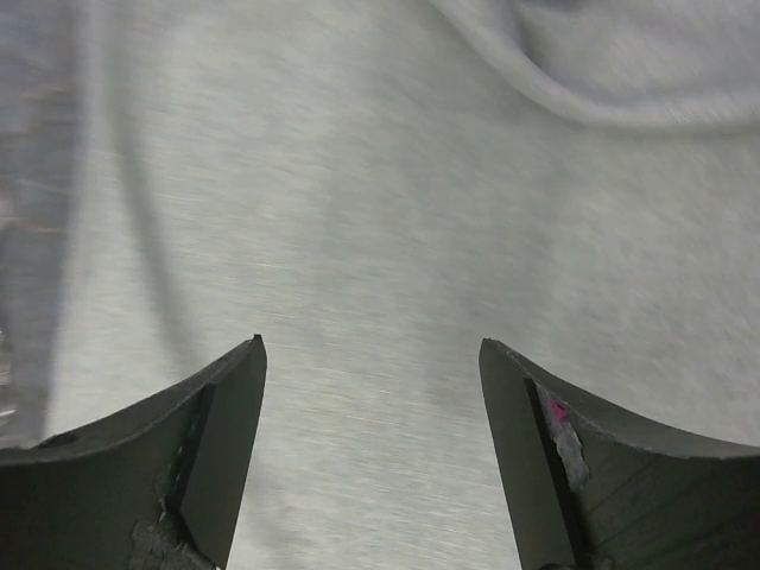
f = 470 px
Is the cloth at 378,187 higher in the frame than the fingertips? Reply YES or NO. YES
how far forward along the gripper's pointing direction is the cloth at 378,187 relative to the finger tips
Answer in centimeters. 13 cm
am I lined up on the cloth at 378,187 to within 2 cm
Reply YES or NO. NO
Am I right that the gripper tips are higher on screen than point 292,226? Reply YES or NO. NO
